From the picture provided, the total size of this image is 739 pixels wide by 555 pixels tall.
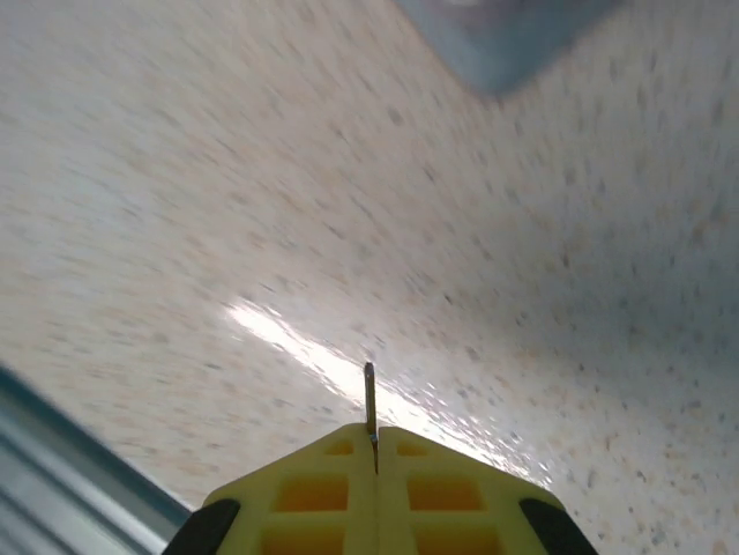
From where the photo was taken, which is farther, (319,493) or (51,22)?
(51,22)

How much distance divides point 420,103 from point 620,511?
154 millimetres

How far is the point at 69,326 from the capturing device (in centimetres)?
21.7

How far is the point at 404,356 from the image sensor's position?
0.168 metres

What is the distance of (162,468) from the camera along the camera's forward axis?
0.677 feet

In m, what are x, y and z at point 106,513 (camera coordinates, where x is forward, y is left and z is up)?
(0.218, 0.129, -0.113)

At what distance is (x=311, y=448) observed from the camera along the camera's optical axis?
0.263 feet

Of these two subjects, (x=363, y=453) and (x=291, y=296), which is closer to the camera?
(x=363, y=453)

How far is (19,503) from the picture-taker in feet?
0.778

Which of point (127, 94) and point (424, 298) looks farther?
point (127, 94)

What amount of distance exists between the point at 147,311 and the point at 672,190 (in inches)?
8.18

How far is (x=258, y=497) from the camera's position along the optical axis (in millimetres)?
64

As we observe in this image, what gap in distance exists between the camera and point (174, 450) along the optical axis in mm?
203

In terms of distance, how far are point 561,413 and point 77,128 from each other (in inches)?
9.31

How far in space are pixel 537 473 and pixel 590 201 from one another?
9.4 cm

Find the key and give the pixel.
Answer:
[367, 399]

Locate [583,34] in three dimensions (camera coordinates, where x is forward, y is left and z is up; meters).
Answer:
(0.141, -0.067, 0.078)

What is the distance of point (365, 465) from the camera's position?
73 mm

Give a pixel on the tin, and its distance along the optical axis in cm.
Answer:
(497,35), 14.9 cm
